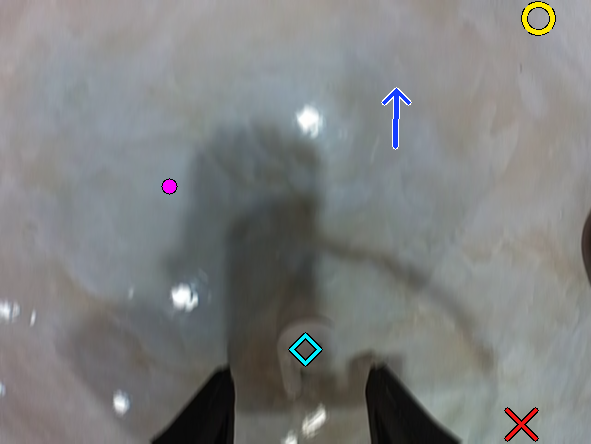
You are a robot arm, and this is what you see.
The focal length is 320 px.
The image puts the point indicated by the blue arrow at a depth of 0.084 m.
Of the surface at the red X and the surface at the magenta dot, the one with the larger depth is the surface at the red X.
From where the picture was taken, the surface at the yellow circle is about 0.079 m away.
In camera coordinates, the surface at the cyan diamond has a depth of 0.093 m.
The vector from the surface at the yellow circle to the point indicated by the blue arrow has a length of 0.076 m.
